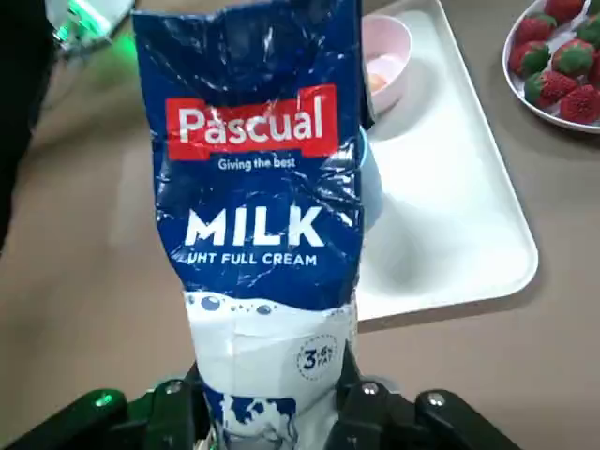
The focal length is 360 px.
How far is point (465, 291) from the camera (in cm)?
30.6
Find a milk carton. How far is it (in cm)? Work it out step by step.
Location: (262, 187)
Edge pixels: (158, 231), (362, 221)
Span in pixels = sqrt((362 - 158)^2 + (231 - 221)^2) = 204 px
True span: about 5.5 cm
Depth = focal length * true span / span in pixels = 360 * 5.5 / 204 = 9.7 cm
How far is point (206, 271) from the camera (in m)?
0.097
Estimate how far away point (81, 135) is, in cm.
69.6
